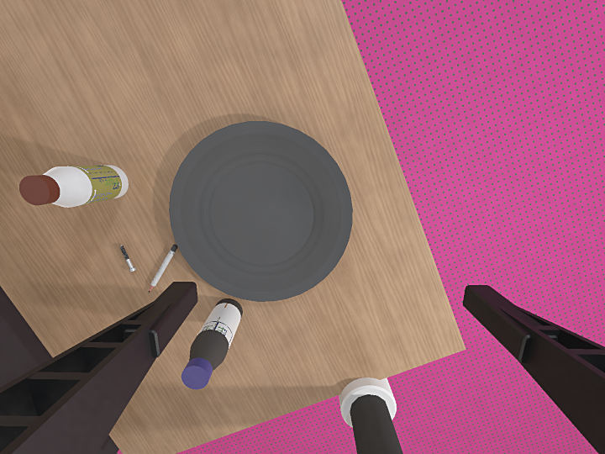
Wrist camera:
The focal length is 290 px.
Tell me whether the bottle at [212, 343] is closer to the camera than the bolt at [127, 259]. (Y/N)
Y

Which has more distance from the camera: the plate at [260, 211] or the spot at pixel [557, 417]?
It would be the spot at pixel [557, 417].

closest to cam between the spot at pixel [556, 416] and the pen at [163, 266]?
The pen at [163, 266] is nearer the lens.

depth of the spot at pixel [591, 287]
The depth is 133.8 cm.

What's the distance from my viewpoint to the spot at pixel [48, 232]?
42.1 cm or so.

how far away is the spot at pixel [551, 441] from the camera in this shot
Looks like 154.0 cm.

